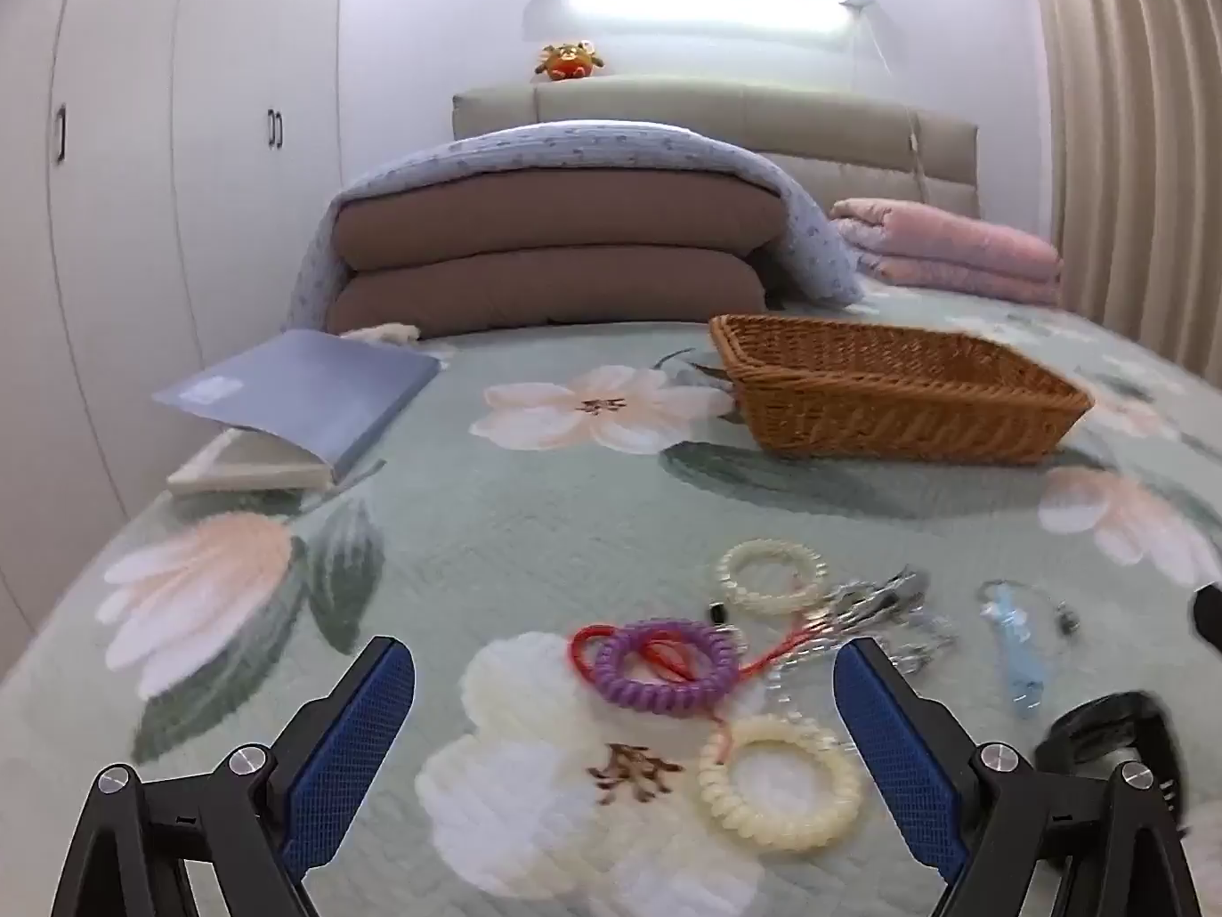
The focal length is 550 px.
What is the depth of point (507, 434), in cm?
40.1
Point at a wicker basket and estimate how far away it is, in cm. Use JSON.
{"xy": [818, 384], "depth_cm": 29.8}
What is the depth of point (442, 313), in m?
0.691
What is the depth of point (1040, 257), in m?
1.102
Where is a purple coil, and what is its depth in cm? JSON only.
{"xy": [715, 645], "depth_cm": 20.3}
